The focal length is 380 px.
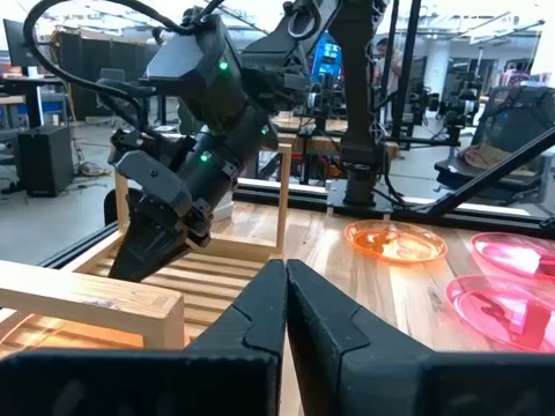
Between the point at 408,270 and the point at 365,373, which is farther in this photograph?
the point at 408,270

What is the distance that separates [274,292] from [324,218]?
66.2 centimetres

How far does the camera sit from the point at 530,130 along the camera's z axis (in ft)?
8.893

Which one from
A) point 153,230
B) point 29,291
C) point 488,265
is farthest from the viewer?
point 488,265

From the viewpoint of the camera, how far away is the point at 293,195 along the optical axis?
830 mm

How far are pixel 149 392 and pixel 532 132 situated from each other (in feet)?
10.636

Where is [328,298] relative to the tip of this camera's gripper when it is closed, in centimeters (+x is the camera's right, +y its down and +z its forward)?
(0.7, -0.1, -3.1)

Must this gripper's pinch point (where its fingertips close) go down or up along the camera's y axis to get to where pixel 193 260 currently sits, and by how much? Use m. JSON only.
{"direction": "down", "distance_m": 0.055}

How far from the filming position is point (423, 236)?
2.190 ft

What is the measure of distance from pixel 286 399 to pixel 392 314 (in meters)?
0.185

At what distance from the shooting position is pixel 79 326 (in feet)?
1.195

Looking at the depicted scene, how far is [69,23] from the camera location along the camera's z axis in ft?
15.292

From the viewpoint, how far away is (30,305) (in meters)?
0.144

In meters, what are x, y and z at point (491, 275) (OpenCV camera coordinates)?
(0.306, 0.097, 0.552)

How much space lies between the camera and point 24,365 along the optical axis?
3.2 centimetres

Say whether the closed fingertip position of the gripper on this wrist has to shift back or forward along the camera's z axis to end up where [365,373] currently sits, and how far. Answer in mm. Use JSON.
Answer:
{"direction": "back", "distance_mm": 58}

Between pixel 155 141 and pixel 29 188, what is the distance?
3.751 m

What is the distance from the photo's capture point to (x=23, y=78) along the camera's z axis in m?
3.645

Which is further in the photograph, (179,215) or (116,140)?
(116,140)

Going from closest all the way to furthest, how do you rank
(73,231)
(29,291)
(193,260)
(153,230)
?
(29,291) → (153,230) → (193,260) → (73,231)

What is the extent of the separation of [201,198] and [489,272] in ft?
1.497

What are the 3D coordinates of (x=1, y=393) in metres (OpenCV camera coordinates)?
(-0.026, 0.017, 0.033)

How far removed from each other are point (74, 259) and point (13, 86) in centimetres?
403.5

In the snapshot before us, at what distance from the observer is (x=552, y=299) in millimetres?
497

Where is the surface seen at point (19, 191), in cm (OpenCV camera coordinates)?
(-250.6, -16.3, 344.9)

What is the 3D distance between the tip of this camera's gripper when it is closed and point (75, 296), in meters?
0.090

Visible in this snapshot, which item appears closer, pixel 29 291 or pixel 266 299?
pixel 266 299
